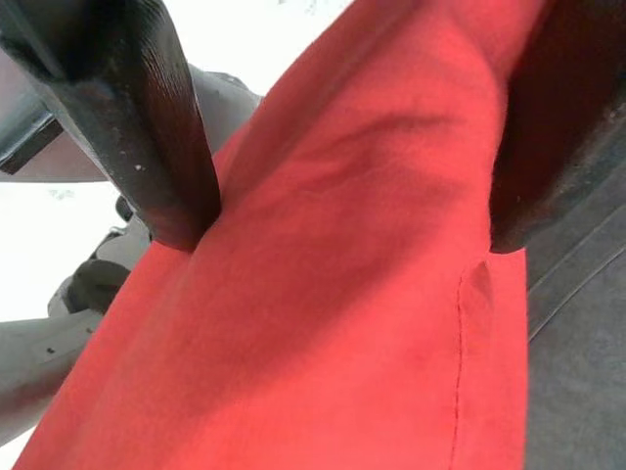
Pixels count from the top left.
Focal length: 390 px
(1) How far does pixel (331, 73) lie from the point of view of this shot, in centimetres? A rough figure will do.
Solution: about 8 cm
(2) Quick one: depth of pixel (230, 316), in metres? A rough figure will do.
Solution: about 0.06 m
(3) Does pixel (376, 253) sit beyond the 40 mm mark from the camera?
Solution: yep
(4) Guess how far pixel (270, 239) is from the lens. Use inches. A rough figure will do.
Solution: about 3 in
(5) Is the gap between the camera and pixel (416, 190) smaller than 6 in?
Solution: yep
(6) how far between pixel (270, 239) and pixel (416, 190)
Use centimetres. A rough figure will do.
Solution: about 3 cm
